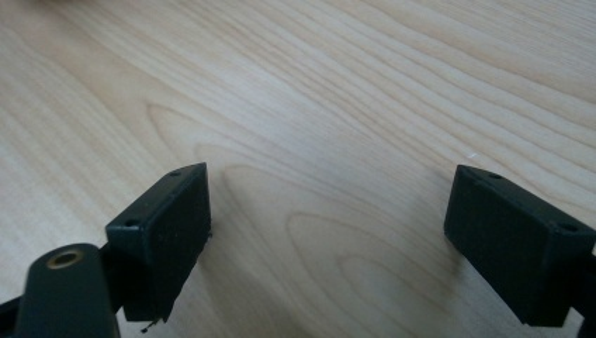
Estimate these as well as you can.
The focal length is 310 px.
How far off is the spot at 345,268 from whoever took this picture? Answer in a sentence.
In camera coordinates, the spot at 345,268 has a depth of 9.9 cm.
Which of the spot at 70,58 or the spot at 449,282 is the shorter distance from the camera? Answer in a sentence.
From the camera's viewpoint, the closer of the spot at 70,58 and the spot at 449,282 is the spot at 449,282.
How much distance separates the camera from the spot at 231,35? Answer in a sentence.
Seen from the camera, the spot at 231,35 lies at a depth of 14.7 cm.
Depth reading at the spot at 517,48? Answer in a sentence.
The spot at 517,48 has a depth from the camera of 14.2 cm.
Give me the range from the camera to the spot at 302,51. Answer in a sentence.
From the look of it, the spot at 302,51 is 14.2 cm from the camera.
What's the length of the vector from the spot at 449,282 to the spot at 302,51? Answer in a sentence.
The spot at 302,51 lies at a distance from the spot at 449,282 of about 11.1 cm.
